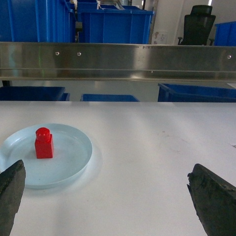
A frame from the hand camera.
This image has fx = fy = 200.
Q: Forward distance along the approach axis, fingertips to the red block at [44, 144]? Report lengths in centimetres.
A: 22.1 centimetres
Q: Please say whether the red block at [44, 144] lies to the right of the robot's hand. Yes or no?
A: no
